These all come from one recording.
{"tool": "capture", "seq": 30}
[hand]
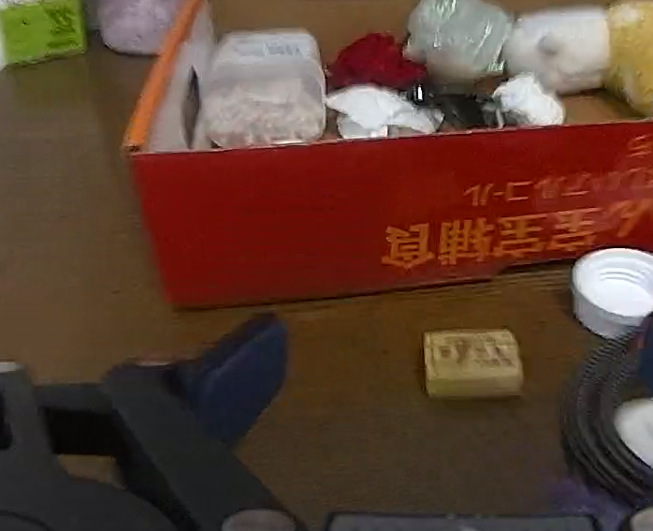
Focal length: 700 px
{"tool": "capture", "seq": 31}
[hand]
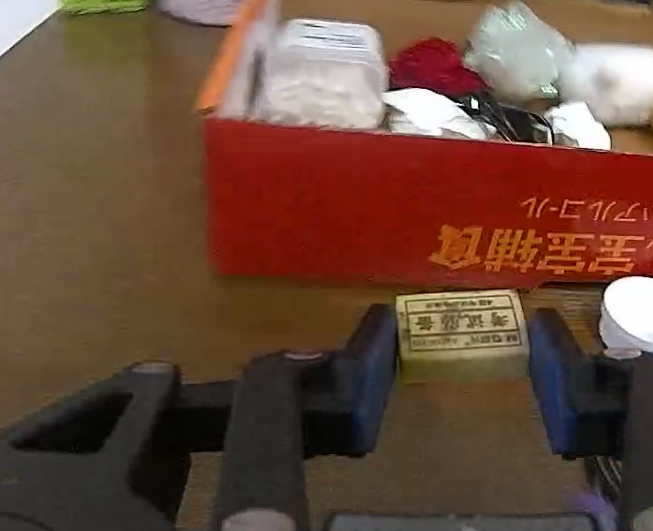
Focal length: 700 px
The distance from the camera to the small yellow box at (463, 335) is 14.0 centimeters.
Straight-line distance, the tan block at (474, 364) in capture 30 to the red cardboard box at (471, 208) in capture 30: 5.8 centimeters.
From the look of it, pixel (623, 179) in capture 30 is 24.5 centimeters from the camera.
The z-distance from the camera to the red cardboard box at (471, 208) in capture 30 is 24.8 centimeters.
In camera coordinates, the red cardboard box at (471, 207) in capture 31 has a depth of 25.0 centimeters.
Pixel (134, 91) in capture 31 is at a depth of 41.3 centimeters.
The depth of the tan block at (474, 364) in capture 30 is 22.8 centimeters.
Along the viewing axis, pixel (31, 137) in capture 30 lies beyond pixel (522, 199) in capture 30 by 16.8 centimeters.
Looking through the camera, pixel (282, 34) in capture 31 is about 39.2 centimeters away.
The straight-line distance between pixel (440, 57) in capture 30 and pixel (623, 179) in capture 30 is 17.8 centimeters.
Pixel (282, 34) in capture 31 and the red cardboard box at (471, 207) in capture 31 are 19.9 centimeters apart.
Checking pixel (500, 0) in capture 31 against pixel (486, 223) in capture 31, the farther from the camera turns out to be pixel (500, 0) in capture 31.
